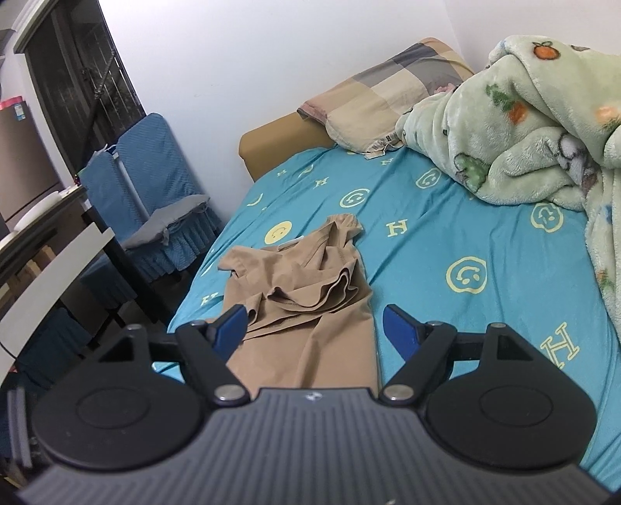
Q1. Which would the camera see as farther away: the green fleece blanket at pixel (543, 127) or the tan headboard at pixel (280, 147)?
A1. the tan headboard

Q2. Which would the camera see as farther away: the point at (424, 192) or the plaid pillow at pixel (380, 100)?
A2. the plaid pillow at pixel (380, 100)

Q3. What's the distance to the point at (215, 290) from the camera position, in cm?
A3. 56.2 cm

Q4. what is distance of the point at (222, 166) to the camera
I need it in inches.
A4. 53.8 in

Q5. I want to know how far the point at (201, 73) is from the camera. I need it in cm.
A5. 112.1 cm

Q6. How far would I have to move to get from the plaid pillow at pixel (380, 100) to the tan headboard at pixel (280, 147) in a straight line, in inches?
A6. 18.1 in

